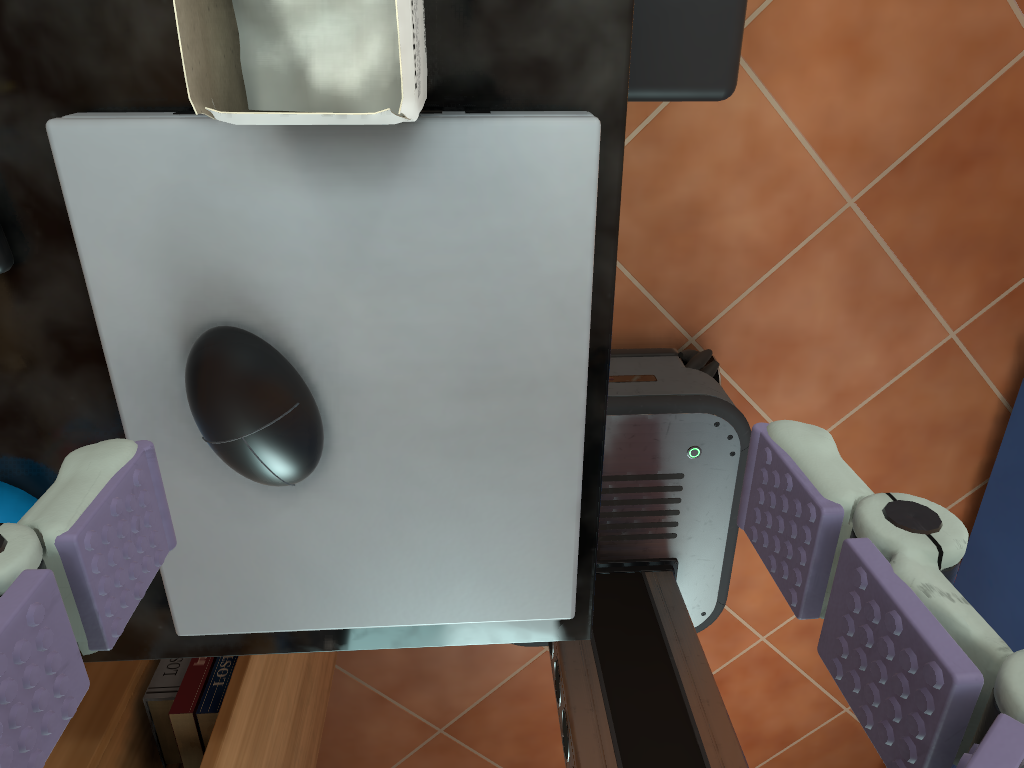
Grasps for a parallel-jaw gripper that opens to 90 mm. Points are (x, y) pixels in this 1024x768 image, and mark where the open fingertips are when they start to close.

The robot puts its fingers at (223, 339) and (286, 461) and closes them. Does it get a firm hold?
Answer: No

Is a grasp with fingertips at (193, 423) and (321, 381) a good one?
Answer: Yes

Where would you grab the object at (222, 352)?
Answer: [[186, 422], [330, 387]]

